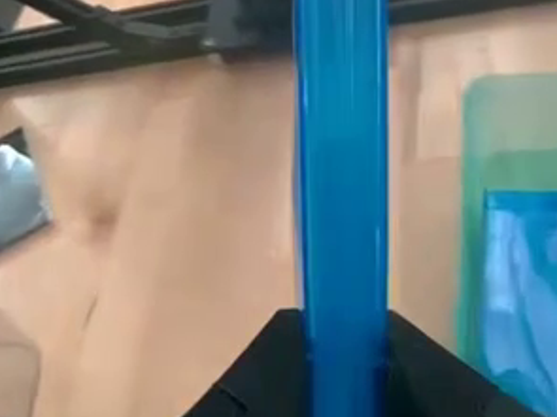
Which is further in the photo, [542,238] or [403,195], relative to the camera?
[403,195]

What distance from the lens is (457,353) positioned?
0.375 meters

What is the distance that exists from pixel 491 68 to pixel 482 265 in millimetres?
202

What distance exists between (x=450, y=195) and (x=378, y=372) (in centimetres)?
37.6

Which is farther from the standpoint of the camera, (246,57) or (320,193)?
(246,57)

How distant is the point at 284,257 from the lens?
452mm

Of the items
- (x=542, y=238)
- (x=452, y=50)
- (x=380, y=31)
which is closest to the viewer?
(x=380, y=31)

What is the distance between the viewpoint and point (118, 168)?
0.558m

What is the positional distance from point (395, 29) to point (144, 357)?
1.195 feet

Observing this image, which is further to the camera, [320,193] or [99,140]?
[99,140]

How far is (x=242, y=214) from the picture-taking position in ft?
1.599

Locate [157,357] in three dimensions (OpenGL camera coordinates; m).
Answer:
(-0.087, -0.107, -0.430)

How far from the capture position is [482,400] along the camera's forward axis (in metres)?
0.072

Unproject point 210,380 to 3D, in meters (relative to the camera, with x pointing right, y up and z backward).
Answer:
(-0.046, -0.117, -0.409)

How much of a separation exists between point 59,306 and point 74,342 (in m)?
0.039

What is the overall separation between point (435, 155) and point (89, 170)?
0.310 metres

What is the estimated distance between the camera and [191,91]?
0.593m

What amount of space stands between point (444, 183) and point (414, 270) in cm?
7.7

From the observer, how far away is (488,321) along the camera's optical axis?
0.358 m

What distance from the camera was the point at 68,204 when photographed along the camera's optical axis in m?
0.547

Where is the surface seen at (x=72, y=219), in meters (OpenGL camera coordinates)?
(-0.181, -0.010, -0.535)

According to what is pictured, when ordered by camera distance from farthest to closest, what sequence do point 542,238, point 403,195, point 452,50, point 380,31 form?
1. point 452,50
2. point 403,195
3. point 542,238
4. point 380,31

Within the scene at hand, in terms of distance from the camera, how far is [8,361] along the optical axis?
0.462 m
